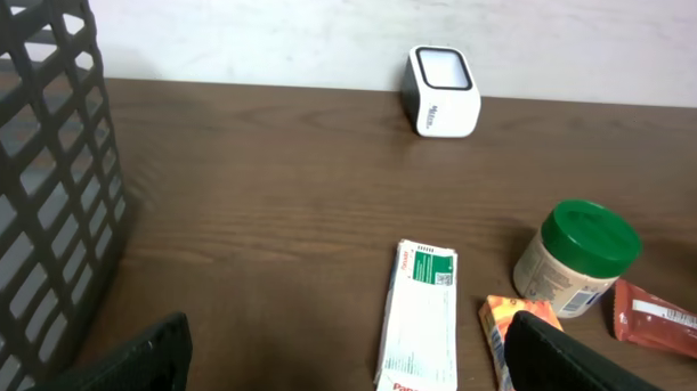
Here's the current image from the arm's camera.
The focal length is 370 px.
What's farther from the viewpoint: the scanner at (x=443, y=90) or the spot at pixel (x=161, y=217)?
Answer:
the scanner at (x=443, y=90)
The spot at pixel (x=511, y=263) and the spot at pixel (x=92, y=205): which one is nearer to the camera?
Answer:
the spot at pixel (x=92, y=205)
How far is the spot at pixel (x=181, y=303) from me, looking through this camera (mm)?
Answer:
around 291 millimeters
closer one? the spot at pixel (x=526, y=130) / the spot at pixel (x=694, y=84)
Answer:
the spot at pixel (x=526, y=130)
What's the depth to the spot at pixel (x=53, y=54) (mm)?
Answer:
around 185 millimeters
